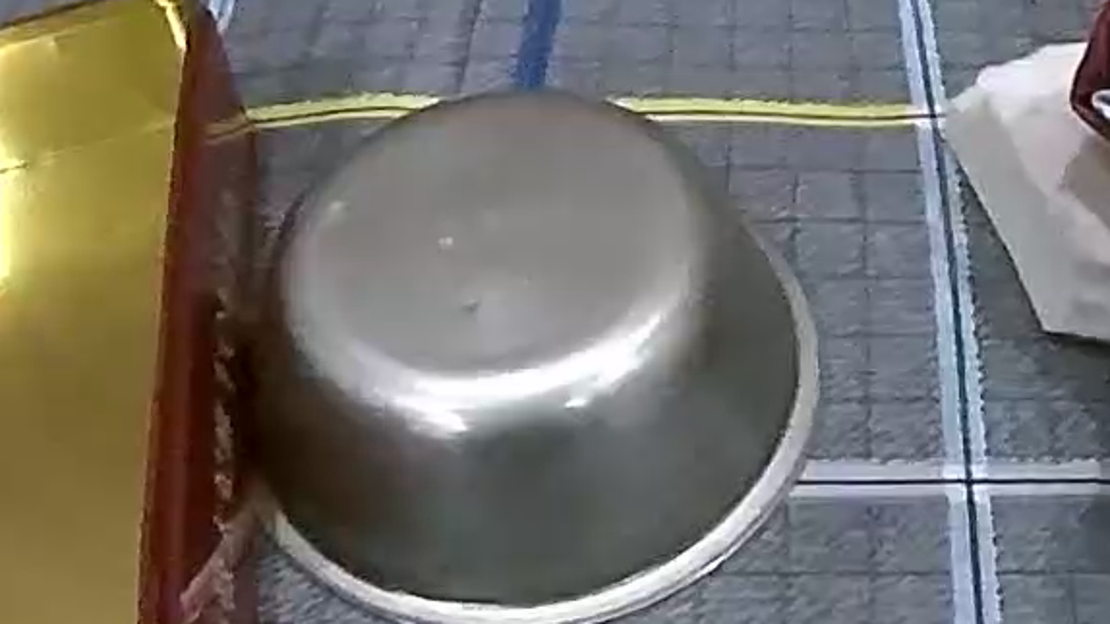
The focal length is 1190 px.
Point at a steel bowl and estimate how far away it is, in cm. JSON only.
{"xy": [530, 352], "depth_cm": 20.7}
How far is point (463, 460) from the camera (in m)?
0.208
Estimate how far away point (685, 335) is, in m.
0.213
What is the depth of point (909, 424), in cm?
23.8
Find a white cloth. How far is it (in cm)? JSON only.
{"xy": [1058, 186], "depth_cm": 23.5}
